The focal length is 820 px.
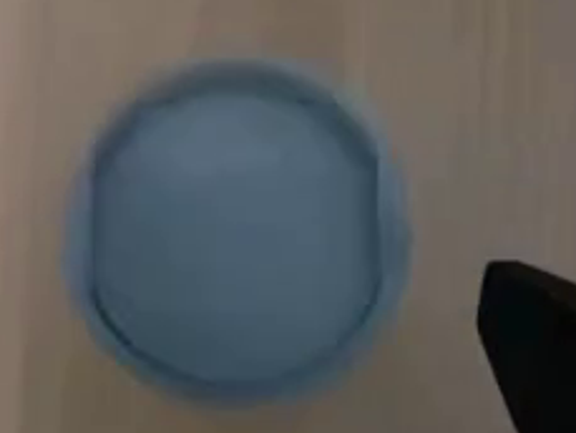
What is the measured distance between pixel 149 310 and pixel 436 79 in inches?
4.17

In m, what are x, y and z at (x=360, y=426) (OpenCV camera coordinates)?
(0.017, 0.051, 0.211)

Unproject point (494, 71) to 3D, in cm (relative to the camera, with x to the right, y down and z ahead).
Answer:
(5.3, -3.8, 22.3)

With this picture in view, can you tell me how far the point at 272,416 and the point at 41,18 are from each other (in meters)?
0.228

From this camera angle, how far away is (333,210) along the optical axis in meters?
0.163

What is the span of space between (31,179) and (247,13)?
17.0cm

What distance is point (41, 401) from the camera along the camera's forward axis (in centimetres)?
34.0

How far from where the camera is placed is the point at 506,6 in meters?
0.224

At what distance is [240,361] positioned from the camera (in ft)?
0.523

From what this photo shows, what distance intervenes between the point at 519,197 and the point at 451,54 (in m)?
0.041

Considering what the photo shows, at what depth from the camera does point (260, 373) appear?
0.524ft

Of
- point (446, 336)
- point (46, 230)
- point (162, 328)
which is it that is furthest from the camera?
point (46, 230)

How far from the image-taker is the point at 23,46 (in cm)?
35.3

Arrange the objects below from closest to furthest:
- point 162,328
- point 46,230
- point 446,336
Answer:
point 162,328
point 446,336
point 46,230

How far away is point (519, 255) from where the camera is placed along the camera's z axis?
0.720 feet

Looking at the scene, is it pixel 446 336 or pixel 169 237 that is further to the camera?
pixel 446 336

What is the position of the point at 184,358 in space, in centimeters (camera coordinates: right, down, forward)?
(-2.0, 2.7, 15.9)

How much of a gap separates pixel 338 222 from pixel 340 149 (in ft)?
0.047

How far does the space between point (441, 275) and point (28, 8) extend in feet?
0.769

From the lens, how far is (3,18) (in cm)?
35.3

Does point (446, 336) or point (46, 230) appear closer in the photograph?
point (446, 336)

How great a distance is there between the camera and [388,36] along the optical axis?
0.726 feet

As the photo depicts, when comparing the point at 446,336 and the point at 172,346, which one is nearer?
the point at 172,346
